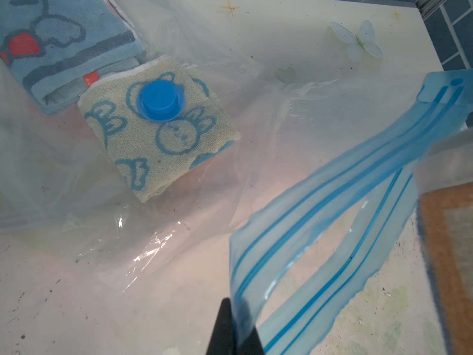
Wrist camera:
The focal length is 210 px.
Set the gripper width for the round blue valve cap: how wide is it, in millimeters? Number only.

50

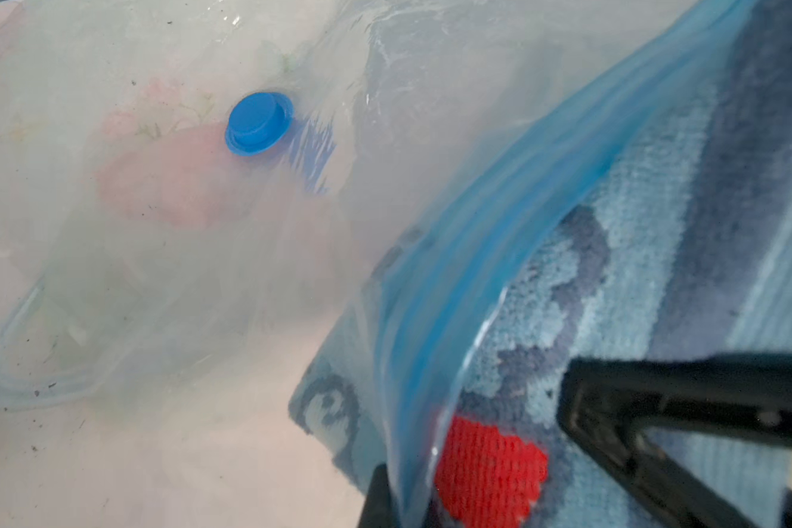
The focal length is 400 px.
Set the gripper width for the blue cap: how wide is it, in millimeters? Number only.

42

